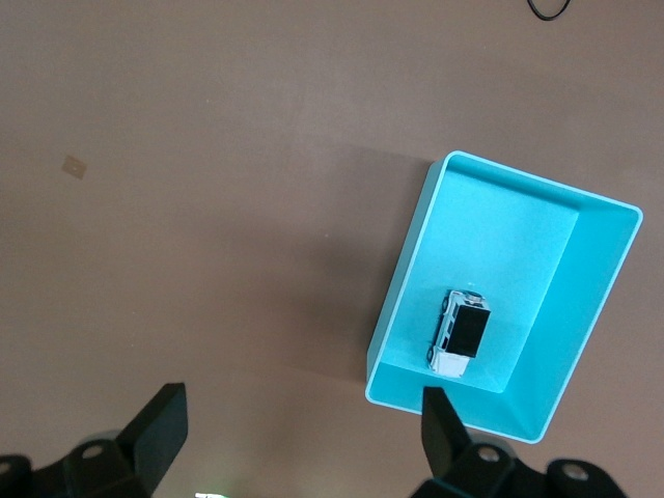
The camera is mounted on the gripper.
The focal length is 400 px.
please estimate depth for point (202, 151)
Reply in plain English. About 21.0 inches.
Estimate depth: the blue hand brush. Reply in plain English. I'd need a view that shows the blue hand brush, and this one doesn't.
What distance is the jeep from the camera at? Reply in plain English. That's 21.0 inches.
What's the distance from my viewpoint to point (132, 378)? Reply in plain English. The depth is 23.5 inches.
